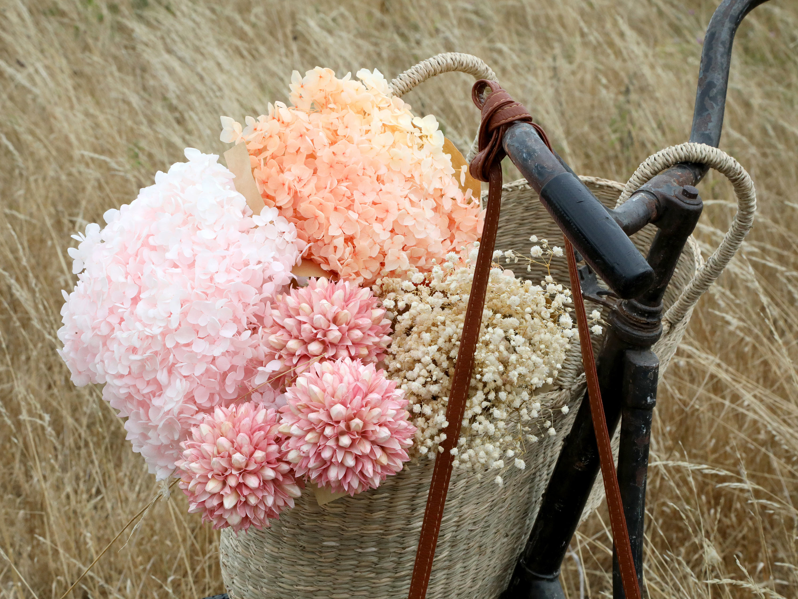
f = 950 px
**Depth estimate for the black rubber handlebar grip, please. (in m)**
Looks like 0.634 m.

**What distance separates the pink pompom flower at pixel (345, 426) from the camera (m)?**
Around 0.687 m.

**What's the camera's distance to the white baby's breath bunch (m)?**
Maybe 0.770 m.

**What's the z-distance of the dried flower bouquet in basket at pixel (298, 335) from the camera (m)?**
The depth is 0.741 m.

